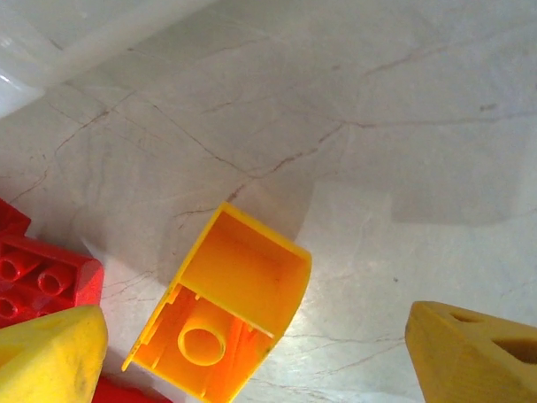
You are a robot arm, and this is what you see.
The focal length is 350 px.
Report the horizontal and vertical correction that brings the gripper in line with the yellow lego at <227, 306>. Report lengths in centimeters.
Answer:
left: 0.7 / up: 0.6
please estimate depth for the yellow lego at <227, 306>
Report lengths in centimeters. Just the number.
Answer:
9.0
